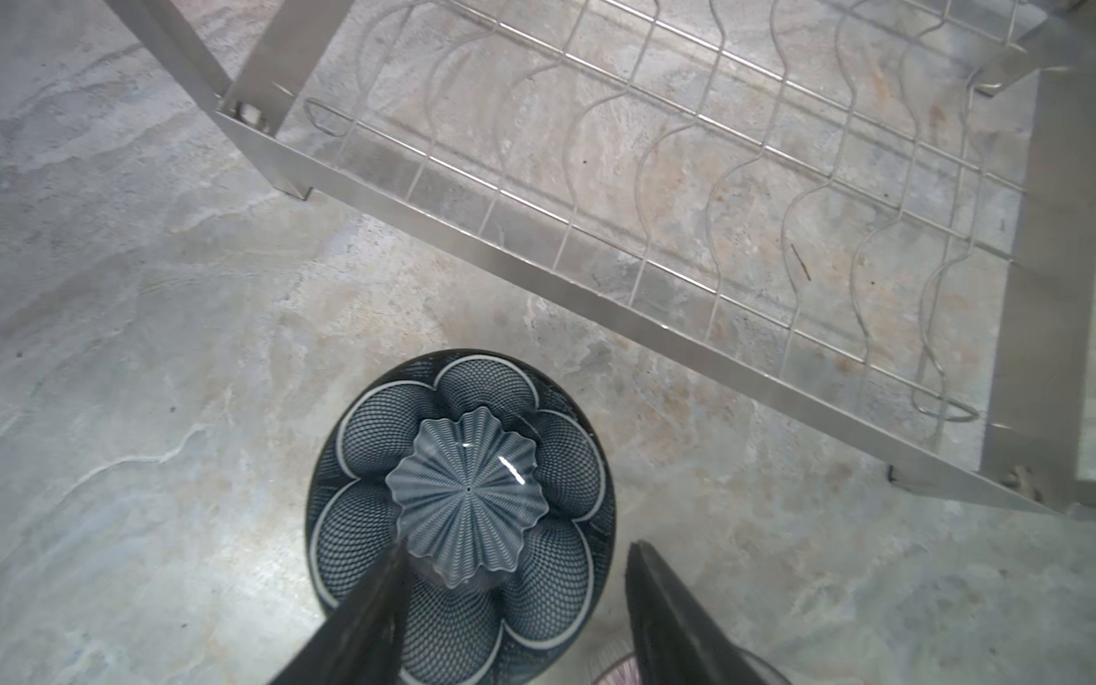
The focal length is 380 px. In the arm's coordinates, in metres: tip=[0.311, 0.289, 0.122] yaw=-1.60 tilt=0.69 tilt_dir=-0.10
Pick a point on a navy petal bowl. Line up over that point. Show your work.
Navy petal bowl: pixel (463, 492)
Going straight down, the gripper lands at: (502, 500)
Error right in the image: about -0.019 m
Error up in the image: about 0.003 m
Image right, in the arm's axes = (cos(yaw), sin(yaw)) = (cos(-1.60), sin(-1.60)) = (-0.029, -1.000)
Image up, in the arm's axes = (-sin(yaw), cos(yaw)) = (1.000, -0.029)
Move = error right * image right + error up * image up = -0.019 * (-0.029, -1.000) + 0.003 * (1.000, -0.029) = (0.004, 0.019) m
Goal = tip + move = (0.311, 0.289) + (0.004, 0.019) = (0.315, 0.308) m
Length of the move = sqrt(0.004^2 + 0.019^2) = 0.019 m
Lined up before the move (within 0.02 m)? 0.019 < 0.02, so yes
